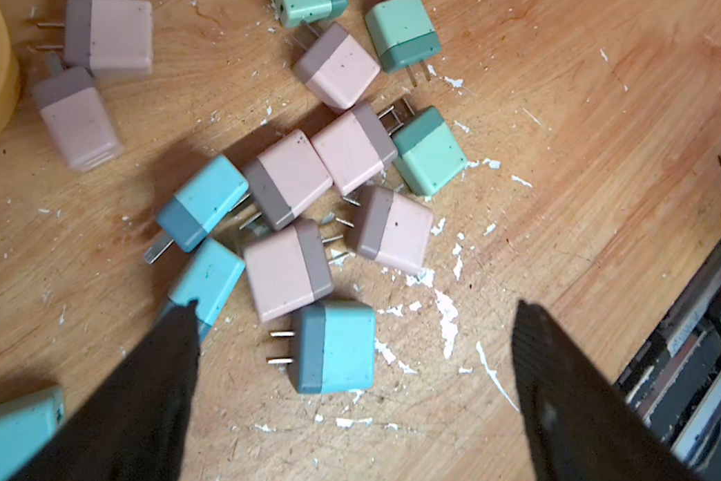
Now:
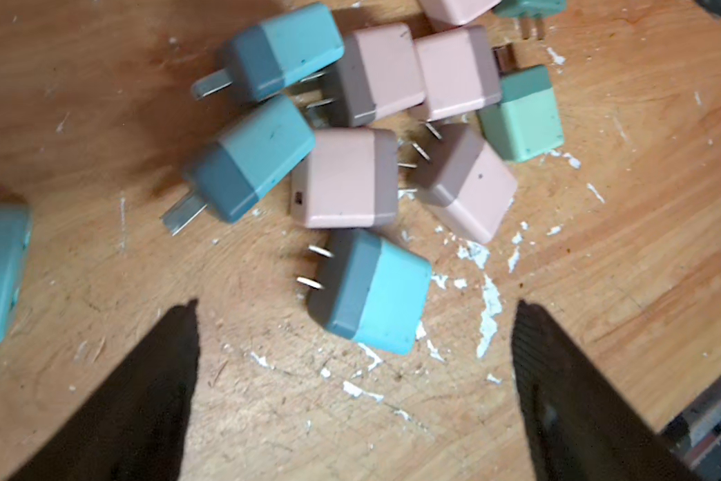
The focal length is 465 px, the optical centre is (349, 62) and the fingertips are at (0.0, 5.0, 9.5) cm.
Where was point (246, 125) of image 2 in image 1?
[185, 275]
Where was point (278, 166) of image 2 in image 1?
[219, 293]
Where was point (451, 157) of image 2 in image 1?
[367, 219]
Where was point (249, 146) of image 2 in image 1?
[192, 290]
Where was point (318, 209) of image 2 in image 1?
[265, 306]
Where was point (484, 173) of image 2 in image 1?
[399, 219]
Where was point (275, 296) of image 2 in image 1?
[261, 376]
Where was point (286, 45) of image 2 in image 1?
[198, 203]
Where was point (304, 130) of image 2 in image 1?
[232, 259]
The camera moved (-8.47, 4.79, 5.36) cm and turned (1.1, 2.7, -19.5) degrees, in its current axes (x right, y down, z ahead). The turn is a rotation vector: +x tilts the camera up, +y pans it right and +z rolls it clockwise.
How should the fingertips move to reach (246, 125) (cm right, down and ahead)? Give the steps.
Match in image 1: (185, 275)
Lens distortion: small
Without the rotation = (185, 275) rotated by (-1.1, -2.7, 19.5) degrees = (93, 217)
Parallax in x = 93 - 246 = -153 px
Pixels from centre = 93 - 349 = -256 px
Depth = (focal length * move right - pixels from centre * move ahead) / parallax = (465 * (-8.47) - (-256) * 5.36) / (-153) = (-3938.55 - (-1372.16)) / (-153) = -2566.39 / (-153) = 16.8 cm
Right of the camera ≈ -3.8 cm
Down from the camera ≈ 2.1 cm
Offset = (right, down, depth) - fingertips = (-3.8, 2.1, 16.8) - (0.0, 5.0, 9.5) = (-3.8, -2.9, 7.3) cm
Would the fingertips close on that exact spot? no
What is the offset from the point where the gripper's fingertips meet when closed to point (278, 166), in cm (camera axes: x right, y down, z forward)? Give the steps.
Match in image 1: (219, 293)
Lens distortion: small
Without the rotation = (219, 293) rotated by (-1.1, -2.7, 19.5) degrees = (121, 246)
Parallax in x = 121 - 278 = -157 px
Pixels from centre = 121 - 349 = -228 px
Depth = (focal length * move right - pixels from centre * move ahead) / parallax = (465 * (-8.47) - (-228) * 5.36) / (-157) = (-3938.55 - (-1222.08)) / (-157) = -2716.47 / (-157) = 17.3 cm
Right of the camera ≈ -2.7 cm
Down from the camera ≈ 3.6 cm
Offset = (right, down, depth) - fingertips = (-2.7, 3.6, 17.3) - (0.0, 5.0, 9.5) = (-2.7, -1.4, 7.8) cm
Would the fingertips close on that exact spot? no
